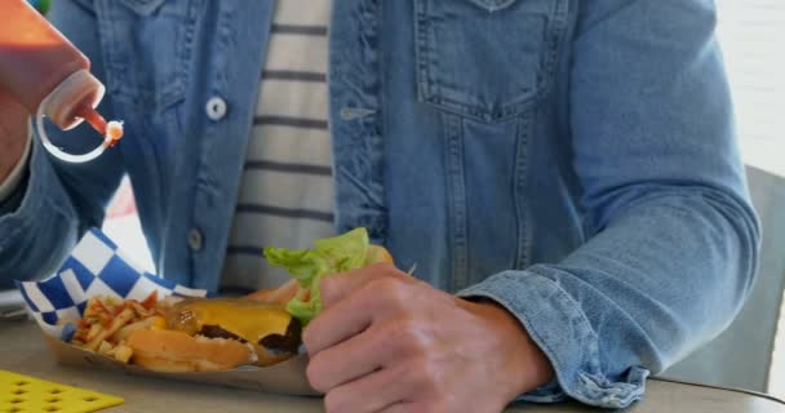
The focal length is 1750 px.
Question: How far is it from the rolled sleeve cuff at pixel (559, 340) over to the melted cheese slice at pixel (239, 316) (cm)? Round it. Format: JSON
Answer: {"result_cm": 22}

Question: Guess the length of the burger at pixel (251, 314). In cm, please. Round it. Format: JSON
Answer: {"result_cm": 18}

Question: In this picture, how far from the camera is the melted cheese slice (cm)? Round it. Format: JSON
Answer: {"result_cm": 118}

Question: Of the rolled sleeve cuff at pixel (559, 340) and the paper food tray, which sits deeper in the scene? Format: JSON
Answer: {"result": "paper food tray"}

Question: how far away is the burger at pixel (251, 314) from the camera in this shot
In cm, please. Round it. Format: JSON
Answer: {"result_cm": 118}

